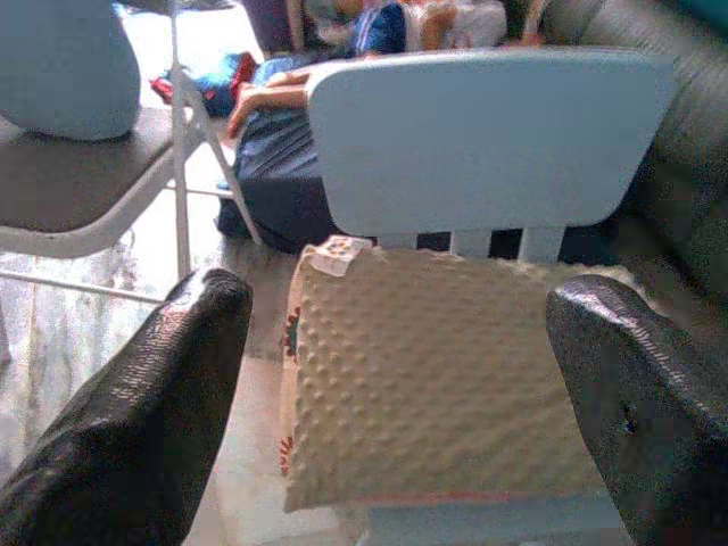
Q1. How far is the pillow @ (444, 377) from me, looking through this camera? In centimetres, please. Roughly is fine. Leave out the unit.
A1. 46

Q2. How long would a straight line from the spot at pixel (133, 216) to the pillow @ (444, 377) be? In centimetres, please. Roughly is fine. Leave out the unit.
A2. 50

Q3. Which one is more distant from the lens: the spot at pixel (478, 490) or the spot at pixel (509, 324)?
A3. spot at pixel (509, 324)

Q4. Quick sanity check: the spot at pixel (289, 461) more than 70 cm out from the camera?
A4. No

